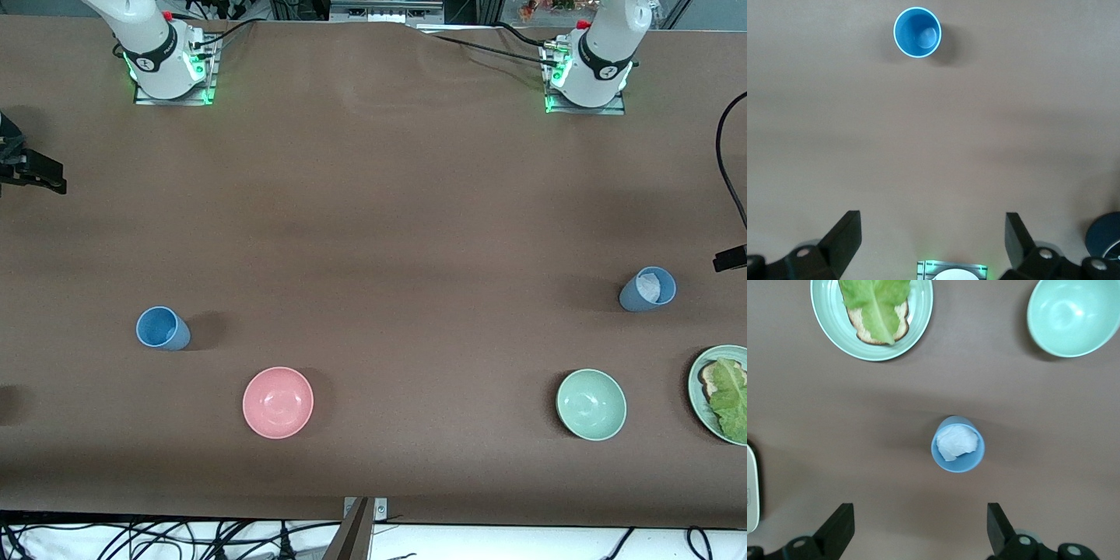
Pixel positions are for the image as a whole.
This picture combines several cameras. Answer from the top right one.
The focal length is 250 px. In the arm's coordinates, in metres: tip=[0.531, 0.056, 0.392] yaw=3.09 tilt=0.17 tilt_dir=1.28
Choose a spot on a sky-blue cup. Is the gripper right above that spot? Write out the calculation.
Sky-blue cup: pixel (917, 32)
Going straight down, the gripper lands at: (951, 106)
Error right in the picture: about -0.067 m
Error up in the picture: about 0.154 m
Picture right, in the arm's axes = (cos(yaw), sin(yaw)) = (cos(3.09), sin(3.09)) = (-0.999, 0.052)
Picture up, in the arm's axes = (-sin(yaw), cos(yaw)) = (-0.052, -0.999)
Move = error right * picture right + error up * picture up = -0.067 * (-0.999, 0.052) + 0.154 * (-0.052, -0.999) = (0.059, -0.157) m
Target = tip + move = (0.531, 0.056) + (0.059, -0.157) = (0.590, -0.101) m
Distance to move = sqrt(0.059^2 + (-0.157)^2) = 0.168 m
Lined up (within 0.02 m)? 0.168 >= 0.02, so no
